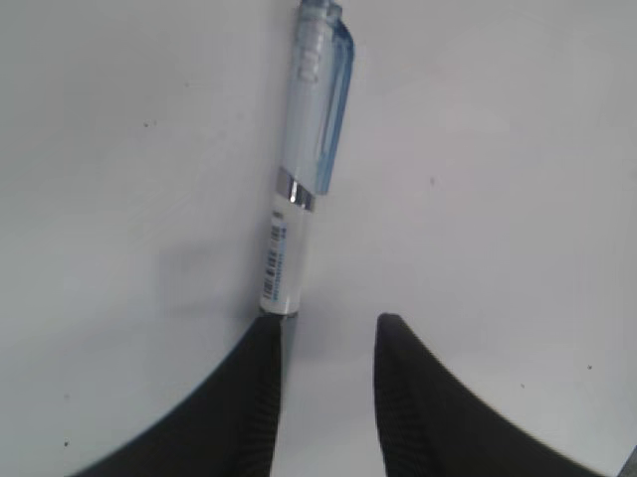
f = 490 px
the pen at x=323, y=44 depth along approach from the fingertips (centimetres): 3
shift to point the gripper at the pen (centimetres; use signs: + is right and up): [0, 7]
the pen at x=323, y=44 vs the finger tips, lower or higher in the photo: higher
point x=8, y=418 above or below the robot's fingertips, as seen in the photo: below
